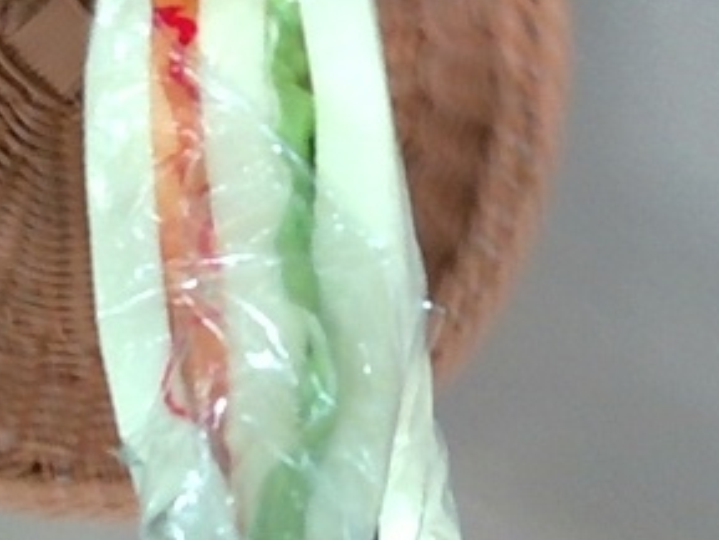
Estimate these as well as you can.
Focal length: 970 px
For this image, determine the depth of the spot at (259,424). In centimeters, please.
13 centimeters.
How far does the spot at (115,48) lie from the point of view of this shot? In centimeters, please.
14 centimeters.
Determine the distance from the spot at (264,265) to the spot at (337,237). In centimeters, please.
1 centimeter.
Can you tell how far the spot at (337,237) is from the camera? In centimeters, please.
13 centimeters.
